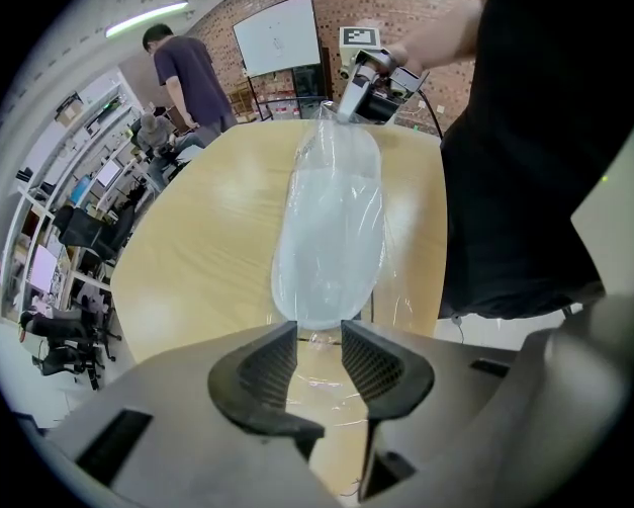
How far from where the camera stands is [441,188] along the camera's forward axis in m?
0.18

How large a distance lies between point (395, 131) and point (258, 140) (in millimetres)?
315

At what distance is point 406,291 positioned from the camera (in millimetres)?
133

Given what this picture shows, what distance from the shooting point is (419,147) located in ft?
0.73

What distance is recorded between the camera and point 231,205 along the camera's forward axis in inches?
8.38

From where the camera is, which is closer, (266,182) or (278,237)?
(278,237)

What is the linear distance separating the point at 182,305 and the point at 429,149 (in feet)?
1.57

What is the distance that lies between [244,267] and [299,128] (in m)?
0.34

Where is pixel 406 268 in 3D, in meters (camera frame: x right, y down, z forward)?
(0.091, 0.015, 0.142)

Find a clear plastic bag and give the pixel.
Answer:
[393, 284]

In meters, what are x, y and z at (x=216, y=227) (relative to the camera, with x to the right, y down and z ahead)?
(-0.148, -0.039, 0.200)

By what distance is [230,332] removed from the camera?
13.9 cm

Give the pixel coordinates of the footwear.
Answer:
[327, 228]

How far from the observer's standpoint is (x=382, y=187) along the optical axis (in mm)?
187

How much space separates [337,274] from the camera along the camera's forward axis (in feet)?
0.48

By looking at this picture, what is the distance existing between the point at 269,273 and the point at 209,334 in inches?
3.91

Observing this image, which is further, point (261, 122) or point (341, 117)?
point (261, 122)

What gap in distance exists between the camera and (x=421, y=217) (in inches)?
6.40
